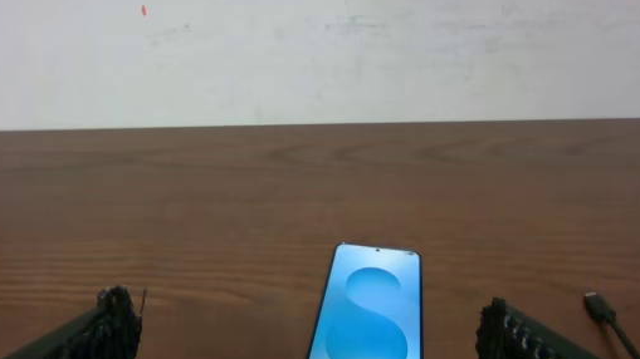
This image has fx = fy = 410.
Of the two, the spot at (25, 236) and the pale wall at (304, 30), which is closest to the camera? Tell me briefly.
The spot at (25, 236), it seems.

Order the spot at (625, 291) and the spot at (201, 103) by distance to the camera: which is closest? Tell me briefly.
The spot at (625, 291) is closest.

How much further away from here is the spot at (596, 131) than the spot at (32, 357)? Use millimeters. Tell me briefly.
532 mm behind.

What is the true 3D distance from the pale wall at (304, 30) to the spot at (345, 249)? Use millimeters. Tell me briefly.
Straight line: 323 mm.

What's the distance from my viewpoint to the spot at (313, 38)? Use millimeters. Tell me briefly.
Somewhere near 553 mm.

